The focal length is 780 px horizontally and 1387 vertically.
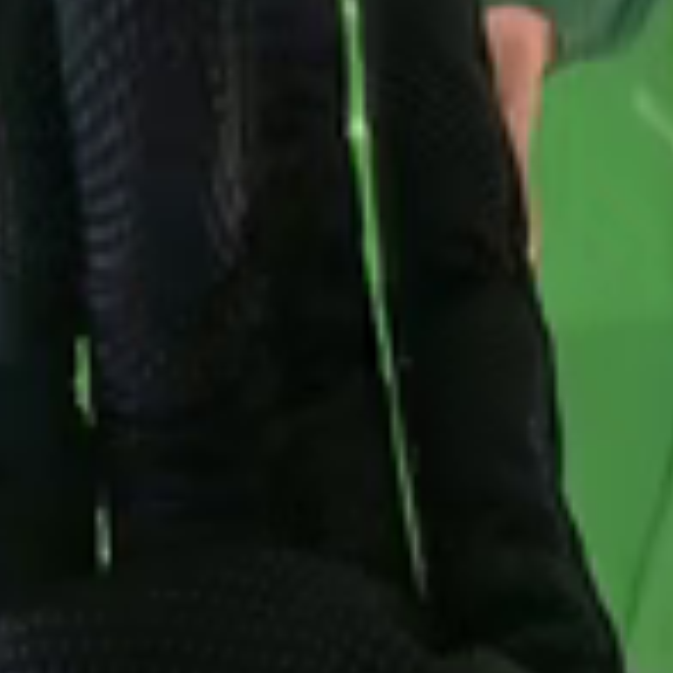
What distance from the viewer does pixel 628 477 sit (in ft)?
5.085

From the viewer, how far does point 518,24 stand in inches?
36.54

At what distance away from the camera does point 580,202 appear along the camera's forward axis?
1.405 meters

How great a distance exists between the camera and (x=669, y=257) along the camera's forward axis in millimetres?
1441

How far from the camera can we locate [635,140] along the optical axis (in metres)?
1.379

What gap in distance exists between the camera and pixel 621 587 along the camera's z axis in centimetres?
160.2
